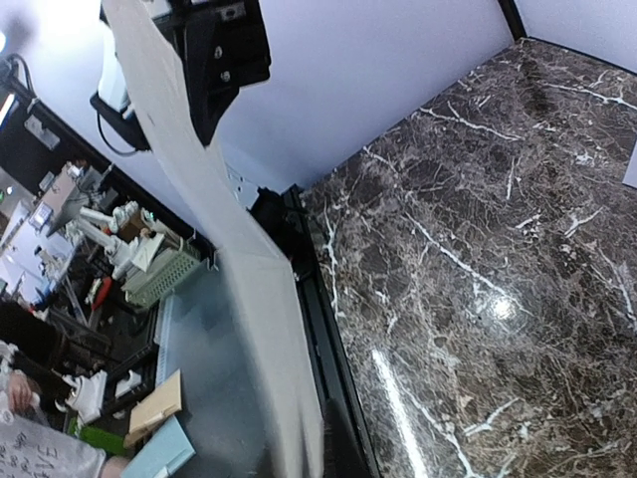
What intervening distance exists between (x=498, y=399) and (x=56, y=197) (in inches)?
175.91

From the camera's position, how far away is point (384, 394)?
395 mm

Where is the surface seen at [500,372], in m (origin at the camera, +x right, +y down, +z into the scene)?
(0.213, 0.148, 0.320)

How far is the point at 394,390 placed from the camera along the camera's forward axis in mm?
389

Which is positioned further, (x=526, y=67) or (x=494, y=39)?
(x=494, y=39)

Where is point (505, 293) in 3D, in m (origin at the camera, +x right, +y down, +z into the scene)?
(0.241, 0.066, 0.370)

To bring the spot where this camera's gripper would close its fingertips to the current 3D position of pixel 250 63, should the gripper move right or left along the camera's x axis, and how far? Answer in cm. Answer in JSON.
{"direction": "left", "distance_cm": 4.2}

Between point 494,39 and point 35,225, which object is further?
point 35,225

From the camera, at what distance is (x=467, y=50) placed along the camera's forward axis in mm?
675

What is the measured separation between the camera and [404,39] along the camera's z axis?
0.646 meters

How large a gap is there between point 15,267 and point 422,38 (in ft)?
13.528

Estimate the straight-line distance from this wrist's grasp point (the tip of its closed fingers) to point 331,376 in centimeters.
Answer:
39.3

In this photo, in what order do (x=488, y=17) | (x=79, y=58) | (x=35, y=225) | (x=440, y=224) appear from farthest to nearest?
(x=35, y=225), (x=488, y=17), (x=79, y=58), (x=440, y=224)

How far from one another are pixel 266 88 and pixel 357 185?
0.928ft

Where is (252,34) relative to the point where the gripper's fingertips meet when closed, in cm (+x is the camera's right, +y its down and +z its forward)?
(-3.9, -19.2, 10.9)

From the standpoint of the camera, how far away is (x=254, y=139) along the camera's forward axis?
0.735 metres

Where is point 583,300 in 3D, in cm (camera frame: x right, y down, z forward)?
(31.1, 6.9, 29.6)

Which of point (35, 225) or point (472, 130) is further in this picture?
point (35, 225)

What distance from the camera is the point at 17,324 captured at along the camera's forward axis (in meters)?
1.767

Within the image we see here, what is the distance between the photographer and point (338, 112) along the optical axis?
0.730 meters

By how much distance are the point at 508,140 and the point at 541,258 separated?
0.789 ft

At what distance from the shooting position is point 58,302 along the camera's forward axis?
2.914 m

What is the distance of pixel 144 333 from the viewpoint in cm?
258.9

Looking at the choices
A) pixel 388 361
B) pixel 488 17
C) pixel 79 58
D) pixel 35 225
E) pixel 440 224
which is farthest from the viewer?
pixel 35 225

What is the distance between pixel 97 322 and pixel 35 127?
3.102 metres

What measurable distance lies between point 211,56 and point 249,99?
51.8 centimetres

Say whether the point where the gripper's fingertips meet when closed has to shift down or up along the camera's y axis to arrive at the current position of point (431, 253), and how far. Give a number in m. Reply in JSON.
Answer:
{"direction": "up", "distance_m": 0.032}
